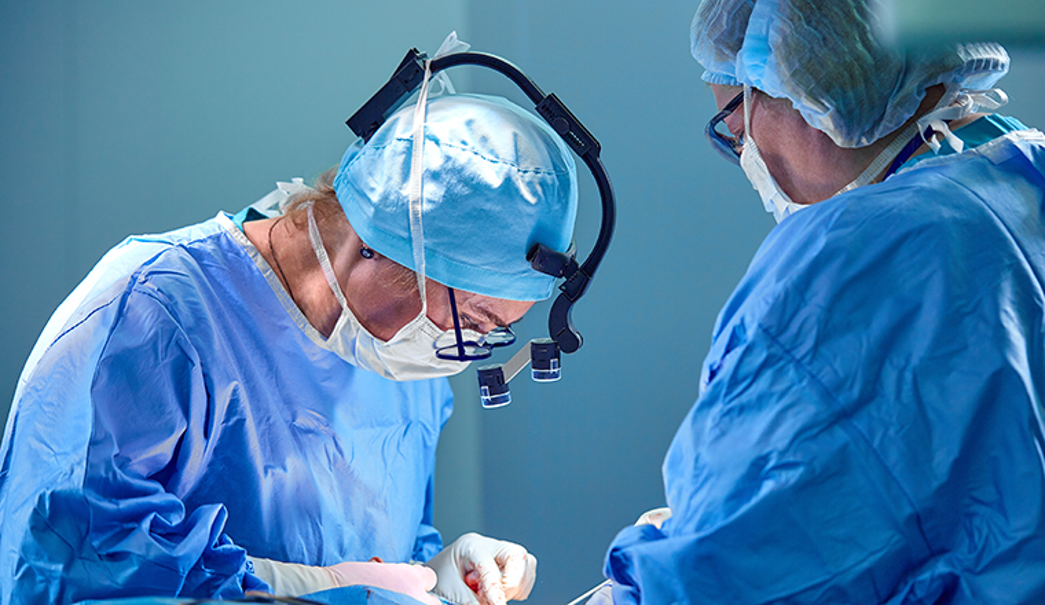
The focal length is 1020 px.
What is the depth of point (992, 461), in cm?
62.2
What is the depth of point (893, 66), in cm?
72.6
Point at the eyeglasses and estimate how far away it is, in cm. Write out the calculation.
Position in the image: (472, 345)
Opposite edges: (437, 340), (513, 343)
Size in pixels = sqrt((513 - 437)^2 + (343 - 340)^2) = 76 px
Actual size: about 6.8 cm
Distance from the camera = focal length * actual size / size in pixels = 1020 * 6.8 / 76 = 91.3 cm
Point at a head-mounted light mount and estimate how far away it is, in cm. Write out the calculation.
Position in the image: (539, 252)
Opposite edges: (415, 48), (580, 345)
Size in pixels = sqrt((580 - 415)^2 + (345 - 48)^2) = 340 px
Actual size: about 29.4 cm
Distance from the camera = focal length * actual size / size in pixels = 1020 * 29.4 / 340 = 88.2 cm
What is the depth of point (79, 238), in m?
1.174
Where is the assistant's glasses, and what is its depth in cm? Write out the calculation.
Position in the image: (723, 134)
Opposite edges: (725, 157), (740, 91)
Size in pixels = sqrt((740 - 725)^2 + (157 - 91)^2) = 68 px
Actual size: about 5.9 cm
Distance from the camera = focal length * actual size / size in pixels = 1020 * 5.9 / 68 = 88.5 cm
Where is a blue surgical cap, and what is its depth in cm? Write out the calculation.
Position in the image: (466, 194)
Opposite edges: (340, 167), (574, 219)
Size in pixels = sqrt((574 - 340)^2 + (219 - 167)^2) = 240 px
Actual size: about 20.3 cm
Distance from the camera = focal length * actual size / size in pixels = 1020 * 20.3 / 240 = 86.3 cm
